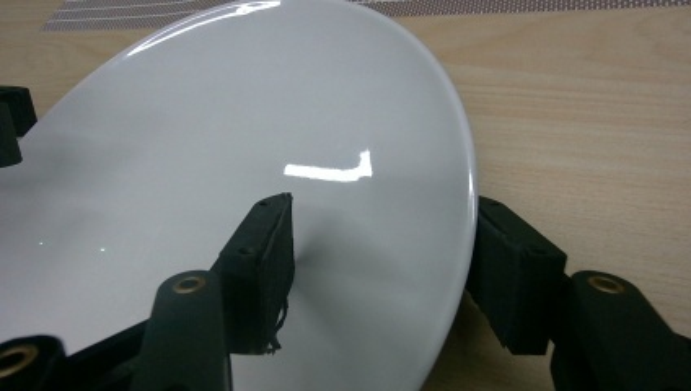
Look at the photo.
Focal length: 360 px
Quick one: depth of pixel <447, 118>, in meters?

Depth: 0.094 m.

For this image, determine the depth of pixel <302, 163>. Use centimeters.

Depth: 12.8 cm.

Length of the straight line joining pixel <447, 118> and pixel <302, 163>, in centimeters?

It comes to 5.5 cm.

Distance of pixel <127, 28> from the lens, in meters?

0.250 m from the camera.

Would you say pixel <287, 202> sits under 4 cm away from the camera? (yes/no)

no

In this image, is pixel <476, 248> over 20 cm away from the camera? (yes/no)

no

